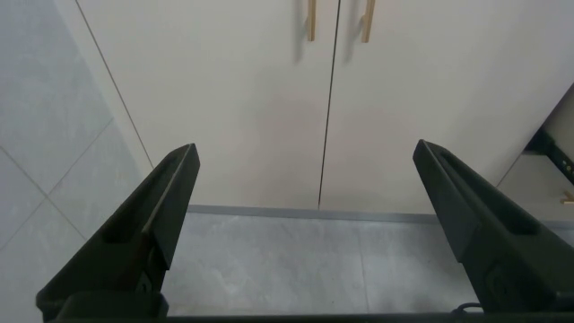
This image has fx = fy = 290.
Guess how far the cabinet doors at 268,107 is from the lens. Round it.
57 cm

Guess how far point 460,104 is from the lens. Round it.
55 cm

Guess how far point 297,50 is from the lens. Round it.
49 cm

Guess how far point 283,208 is from the lens. Round it.
80 cm

Guess how far point 165,89 is from the lens. Round it.
56 cm

